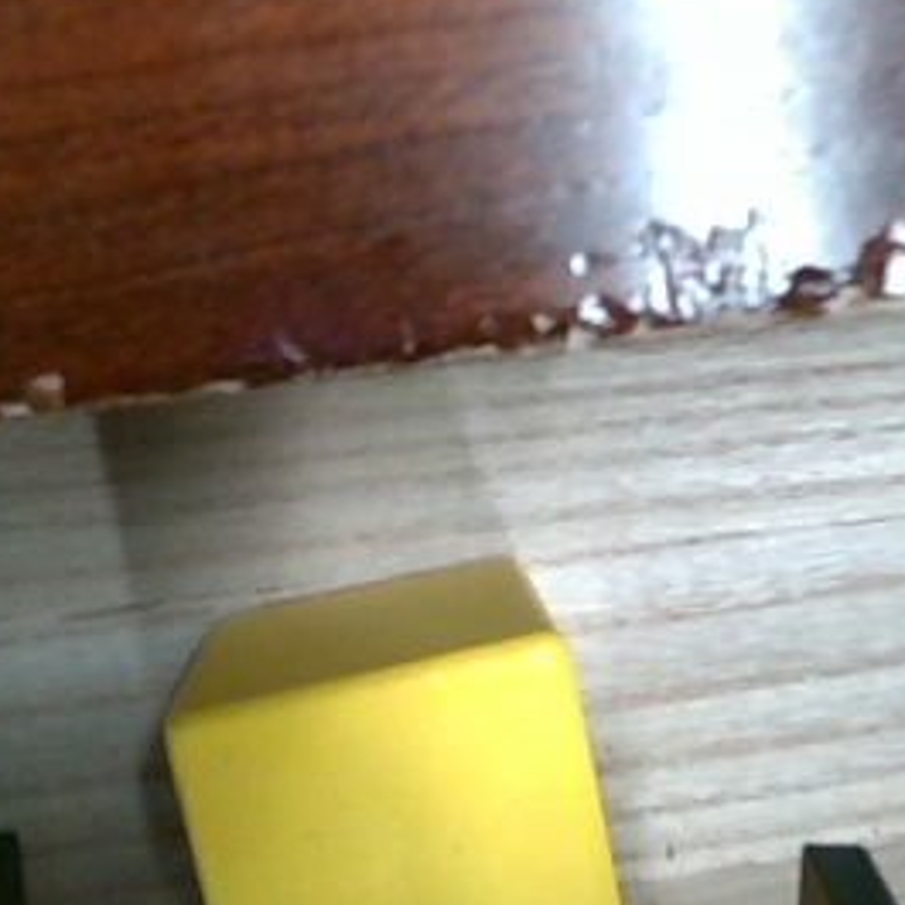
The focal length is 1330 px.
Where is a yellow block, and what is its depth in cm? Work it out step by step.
Pixel: (377, 746)
Opposite edges: (198, 867), (591, 775)
Span in pixels = sqrt((591 - 198)^2 + (867 - 775)^2) = 404 px
Physical span: about 5.0 cm
Distance from the camera = focal length * physical span / span in pixels = 1330 * 5.0 / 404 = 16.5 cm
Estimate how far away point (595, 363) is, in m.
0.208
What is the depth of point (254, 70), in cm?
11.6
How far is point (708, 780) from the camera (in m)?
0.216
